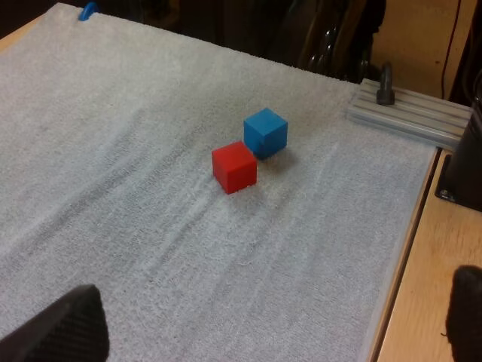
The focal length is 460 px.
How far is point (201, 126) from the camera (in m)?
0.602
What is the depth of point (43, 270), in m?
0.449
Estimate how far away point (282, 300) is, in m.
0.429
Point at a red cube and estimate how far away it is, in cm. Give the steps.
Pixel: (233, 161)
Edge pixels: (227, 146), (242, 187)
Size in pixels = √((242 − 227)² + (187 − 146)²) = 44 px
Actual size ≈ 5.1 cm
Distance from the camera = focal length × actual size / size in pixels = 460 × 5.1 / 44 = 53.3 cm
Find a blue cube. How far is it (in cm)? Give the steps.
Pixel: (265, 128)
Edge pixels: (255, 114), (276, 153)
Size in pixels = √((276 − 255)² + (153 − 114)²) = 44 px
Actual size ≈ 5.4 cm
Distance from the camera = focal length × actual size / size in pixels = 460 × 5.4 / 44 = 56.5 cm
